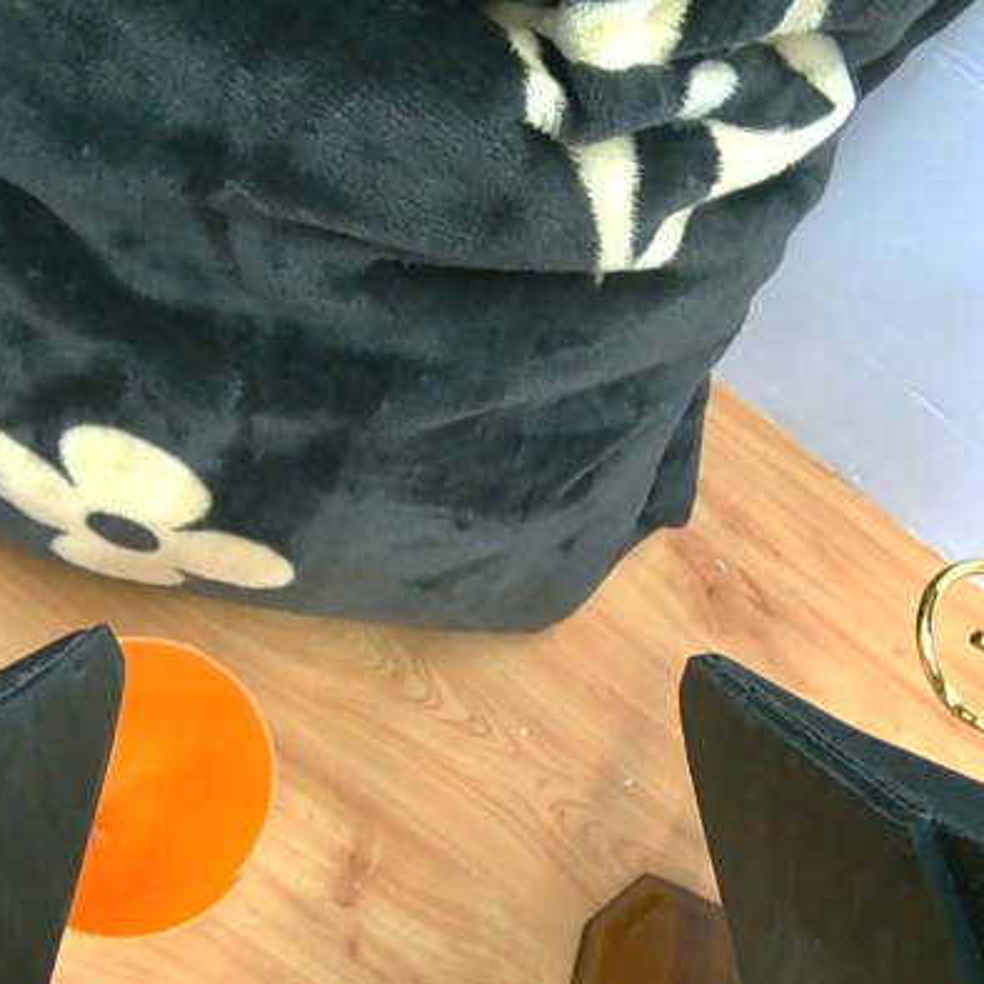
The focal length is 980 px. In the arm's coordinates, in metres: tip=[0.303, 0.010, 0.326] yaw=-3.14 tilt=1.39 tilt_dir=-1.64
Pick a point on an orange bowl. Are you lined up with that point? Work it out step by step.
Orange bowl: at (188, 790)
Where the gripper would land if lowered vertically: (190, 860)
Gap right in the picture: about -0.003 m
Gap up in the picture: about 0.022 m
Picture right, in the arm's axes = (cos(yaw), sin(yaw)) = (cos(-3.14), sin(-3.14)) = (-1.000, -0.002)
Picture up, in the arm's axes = (-sin(yaw), cos(yaw)) = (0.002, -1.000)
Move = gap right * picture right + gap up * picture up = -0.003 * (-1.000, -0.002) + 0.022 * (0.002, -1.000) = (0.003, -0.022) m
New position = tip + move = (0.303, 0.010) + (0.003, -0.022) = (0.306, -0.012) m
Length of the move = sqrt(0.003^2 + (-0.022)^2) = 0.022 m
Lined up (within 0.02 m)? 0.022 >= 0.02, so no
